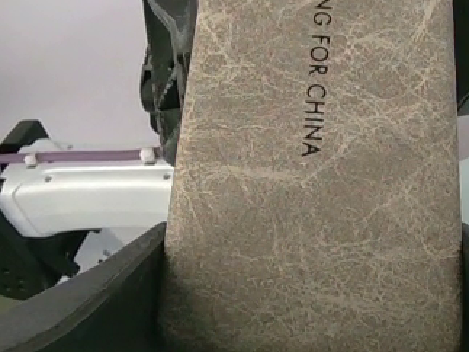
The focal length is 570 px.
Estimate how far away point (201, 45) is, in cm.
13.8
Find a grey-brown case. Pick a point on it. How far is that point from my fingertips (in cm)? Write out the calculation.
Where the fingertips would meet: at (312, 231), depth ≈ 14.9 cm
Grey-brown case: at (315, 232), depth ≈ 12.4 cm
Forward = object depth - fingertip depth = 12.4 - 14.9 = -2.5 cm
Right of the fingertips ≈ 0.1 cm
Down from the fingertips ≈ -0.3 cm
Straight-line distance = √(forward² + right² + down²) = √((-2.5)² + 0.1² + (-0.3)²) = 2.5 cm
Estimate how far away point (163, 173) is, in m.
0.389
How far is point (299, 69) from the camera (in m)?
0.137
